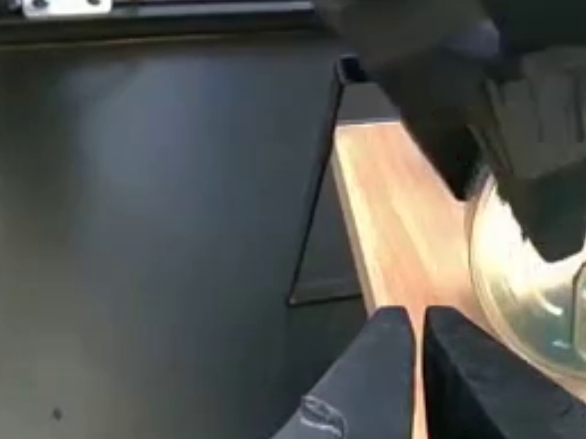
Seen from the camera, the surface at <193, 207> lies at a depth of 0.422m.
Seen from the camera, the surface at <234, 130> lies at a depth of 0.453m.
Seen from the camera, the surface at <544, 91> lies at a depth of 0.161m.
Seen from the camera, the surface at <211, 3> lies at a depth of 0.485m.
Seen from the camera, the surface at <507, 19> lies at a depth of 0.125m.
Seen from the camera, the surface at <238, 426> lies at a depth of 0.361m.
